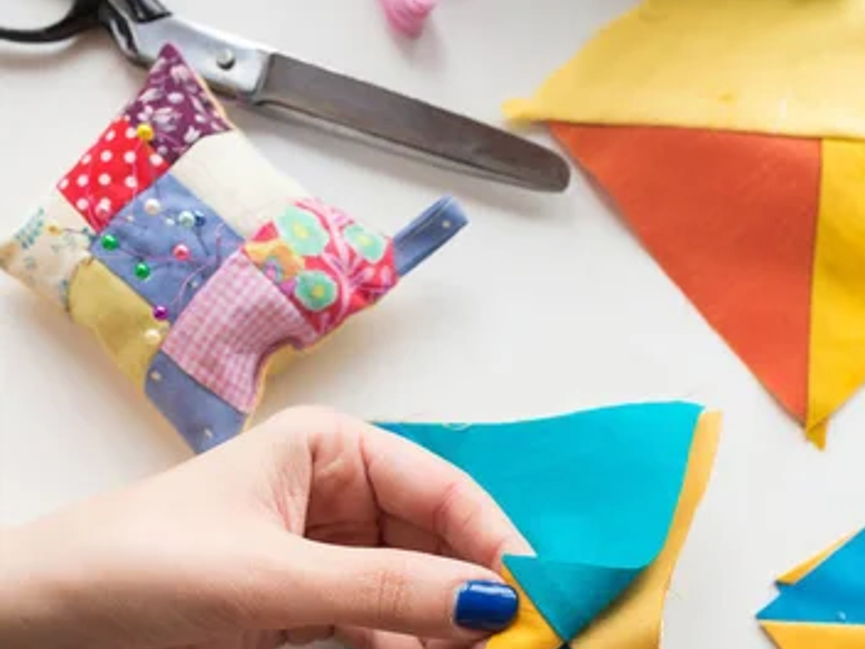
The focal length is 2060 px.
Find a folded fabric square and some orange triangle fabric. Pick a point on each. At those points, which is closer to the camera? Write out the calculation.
Folded fabric square: at (571, 576), depth ≈ 41.1 cm
Orange triangle fabric: at (723, 229), depth ≈ 47.2 cm
Depths: 41.1 < 47.2
Answer: folded fabric square
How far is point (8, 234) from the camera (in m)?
0.47
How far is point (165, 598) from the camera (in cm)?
41.9
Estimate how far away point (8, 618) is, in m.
0.43
